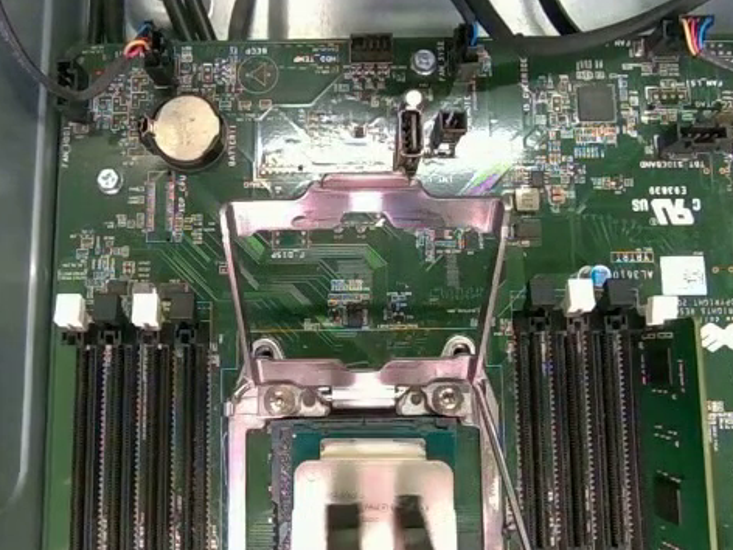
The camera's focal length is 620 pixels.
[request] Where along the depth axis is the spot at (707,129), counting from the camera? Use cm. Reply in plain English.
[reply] From the viewpoint of this photo, the spot at (707,129) is 17.9 cm away.
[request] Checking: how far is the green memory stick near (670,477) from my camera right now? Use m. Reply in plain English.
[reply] In camera coordinates, the green memory stick near (670,477) has a depth of 0.157 m.
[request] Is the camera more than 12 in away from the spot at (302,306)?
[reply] no
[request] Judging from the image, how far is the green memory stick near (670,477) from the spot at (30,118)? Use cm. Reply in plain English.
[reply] Going straight from the green memory stick near (670,477) to the spot at (30,118) covers 19.7 cm.
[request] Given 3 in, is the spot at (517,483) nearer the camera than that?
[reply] no
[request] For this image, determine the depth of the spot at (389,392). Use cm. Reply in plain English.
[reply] In this image, the depth of the spot at (389,392) is roughly 17.0 cm.
